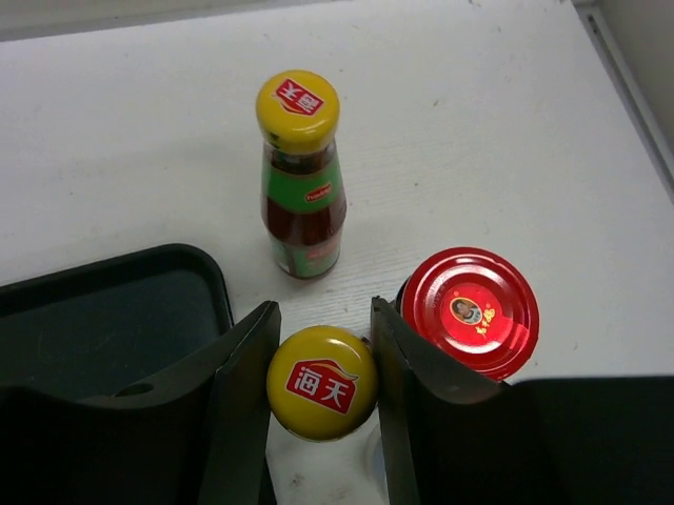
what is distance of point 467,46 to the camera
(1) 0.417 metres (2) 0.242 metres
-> (1)
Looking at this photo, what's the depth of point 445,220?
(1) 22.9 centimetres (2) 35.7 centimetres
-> (2)
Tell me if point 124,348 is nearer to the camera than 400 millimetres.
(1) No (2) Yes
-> (2)
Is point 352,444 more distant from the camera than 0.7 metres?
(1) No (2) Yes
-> (1)
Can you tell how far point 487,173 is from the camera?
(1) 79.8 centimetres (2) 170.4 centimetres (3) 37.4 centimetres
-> (3)
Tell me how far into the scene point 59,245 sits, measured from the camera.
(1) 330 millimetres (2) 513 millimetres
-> (1)
